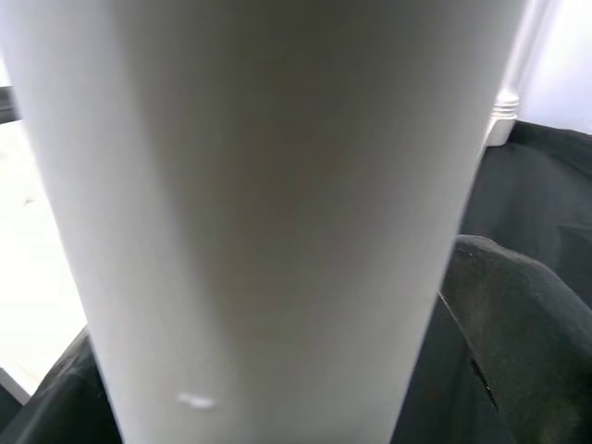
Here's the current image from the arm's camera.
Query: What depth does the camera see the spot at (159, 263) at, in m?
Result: Depth: 0.046 meters.
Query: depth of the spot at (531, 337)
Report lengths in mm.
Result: 61 millimeters.
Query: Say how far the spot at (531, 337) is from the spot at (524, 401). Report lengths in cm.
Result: approx 1.1 centimeters
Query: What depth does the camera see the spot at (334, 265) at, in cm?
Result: That's 4.7 centimeters.
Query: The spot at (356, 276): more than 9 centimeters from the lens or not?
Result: No
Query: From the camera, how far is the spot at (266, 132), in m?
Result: About 0.039 meters from the camera.
